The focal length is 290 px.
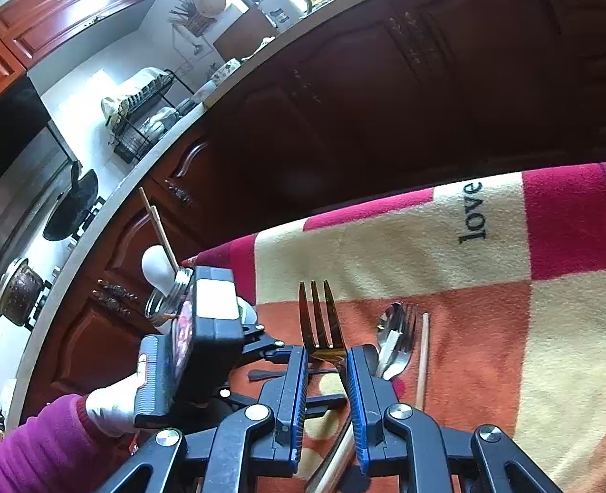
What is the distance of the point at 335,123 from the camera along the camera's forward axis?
0.949 m

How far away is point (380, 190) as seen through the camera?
44.73 inches

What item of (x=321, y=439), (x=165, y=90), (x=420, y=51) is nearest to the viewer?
(x=321, y=439)

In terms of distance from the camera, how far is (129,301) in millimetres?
806

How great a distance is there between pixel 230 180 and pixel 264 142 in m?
0.204

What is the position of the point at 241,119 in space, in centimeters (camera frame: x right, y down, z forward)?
(-24.4, -50.5, 106.7)

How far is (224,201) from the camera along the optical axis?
1120 mm

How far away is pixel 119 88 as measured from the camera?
3.652 ft

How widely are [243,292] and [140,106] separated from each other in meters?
1.313

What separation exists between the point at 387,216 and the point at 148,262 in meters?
0.301

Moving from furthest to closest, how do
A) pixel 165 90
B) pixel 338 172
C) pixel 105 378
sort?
pixel 165 90 → pixel 338 172 → pixel 105 378

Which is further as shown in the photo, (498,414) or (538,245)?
(538,245)

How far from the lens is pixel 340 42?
2.286ft

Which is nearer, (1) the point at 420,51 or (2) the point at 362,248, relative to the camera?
(2) the point at 362,248

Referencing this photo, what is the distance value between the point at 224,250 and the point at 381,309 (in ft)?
0.972

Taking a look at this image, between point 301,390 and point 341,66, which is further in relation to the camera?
point 341,66

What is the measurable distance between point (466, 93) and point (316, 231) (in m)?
0.696

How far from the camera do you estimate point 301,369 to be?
0.101 metres

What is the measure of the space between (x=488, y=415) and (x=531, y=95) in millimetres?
839

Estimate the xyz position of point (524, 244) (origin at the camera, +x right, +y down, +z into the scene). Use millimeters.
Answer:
(174, -7, 183)

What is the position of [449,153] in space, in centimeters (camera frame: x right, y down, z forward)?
(47.6, -32.2, 85.6)

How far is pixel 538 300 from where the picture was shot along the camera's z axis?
0.167 metres

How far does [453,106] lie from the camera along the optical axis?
716mm
